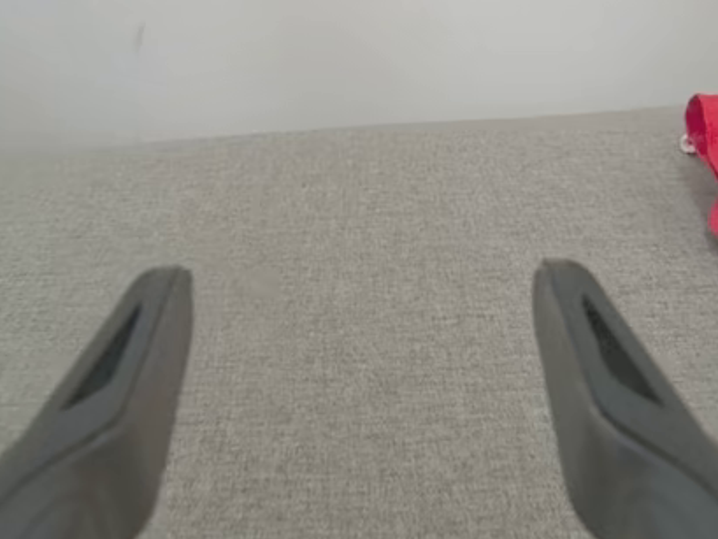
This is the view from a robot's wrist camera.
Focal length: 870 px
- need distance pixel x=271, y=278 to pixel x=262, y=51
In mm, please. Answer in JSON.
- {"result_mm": 283}
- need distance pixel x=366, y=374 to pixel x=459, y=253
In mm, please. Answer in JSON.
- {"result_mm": 66}
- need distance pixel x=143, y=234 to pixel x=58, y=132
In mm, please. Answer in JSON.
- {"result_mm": 283}
